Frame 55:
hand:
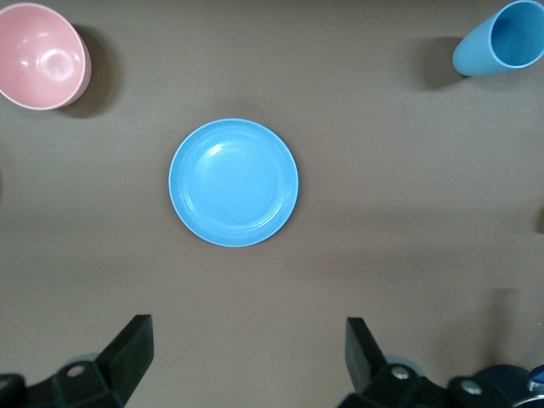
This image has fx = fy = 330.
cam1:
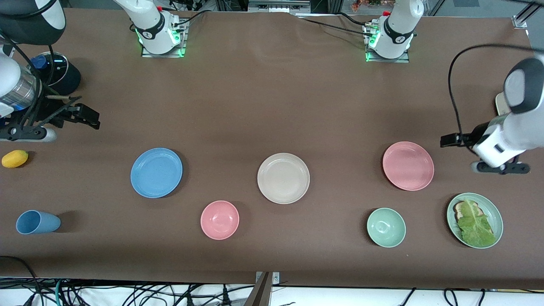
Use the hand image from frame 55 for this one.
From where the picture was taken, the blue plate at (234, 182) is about 53 centimetres away.
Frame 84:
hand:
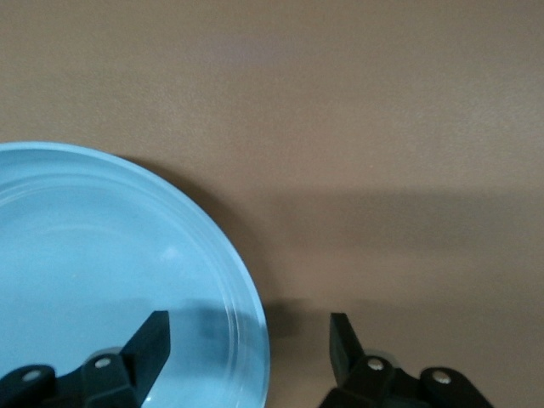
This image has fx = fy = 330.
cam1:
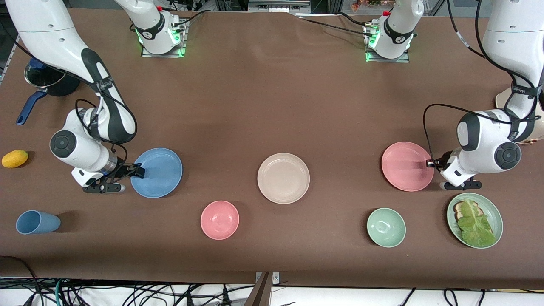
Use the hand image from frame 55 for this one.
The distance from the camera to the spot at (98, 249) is 55 centimetres.
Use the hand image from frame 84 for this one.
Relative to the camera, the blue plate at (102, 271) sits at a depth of 17 centimetres.
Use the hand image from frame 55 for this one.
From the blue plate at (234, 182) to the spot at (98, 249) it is 26 centimetres.
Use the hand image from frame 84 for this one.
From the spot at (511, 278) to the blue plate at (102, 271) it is 21 centimetres.
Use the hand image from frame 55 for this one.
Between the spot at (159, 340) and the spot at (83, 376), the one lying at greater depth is the spot at (159, 340).
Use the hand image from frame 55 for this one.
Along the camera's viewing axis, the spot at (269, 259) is 55 centimetres out.
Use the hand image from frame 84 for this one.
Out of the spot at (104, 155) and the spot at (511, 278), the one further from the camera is the spot at (511, 278).
